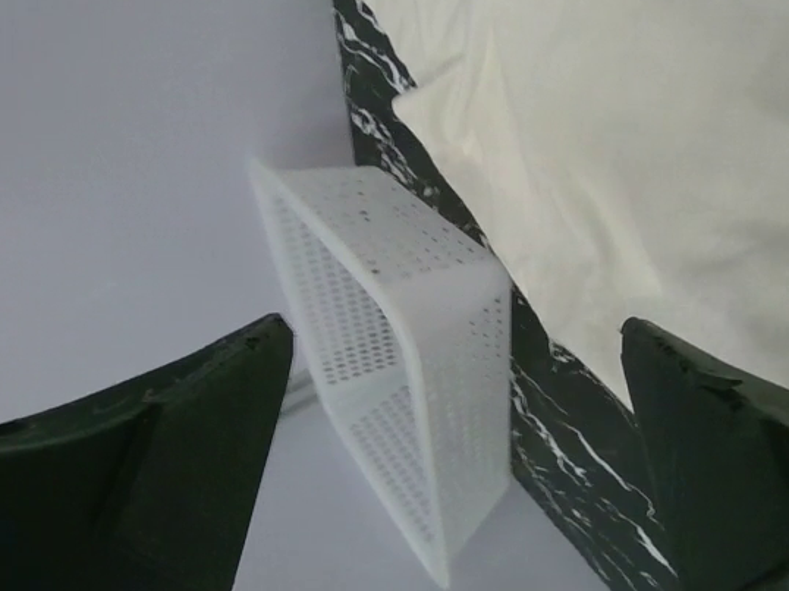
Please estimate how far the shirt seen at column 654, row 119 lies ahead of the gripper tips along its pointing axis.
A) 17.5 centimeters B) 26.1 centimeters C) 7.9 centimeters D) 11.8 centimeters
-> D
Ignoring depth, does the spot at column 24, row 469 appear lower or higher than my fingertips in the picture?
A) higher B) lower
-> B
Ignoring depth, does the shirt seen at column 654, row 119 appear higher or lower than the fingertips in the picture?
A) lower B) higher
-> B
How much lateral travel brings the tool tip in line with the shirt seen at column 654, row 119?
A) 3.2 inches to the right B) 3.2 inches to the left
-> A
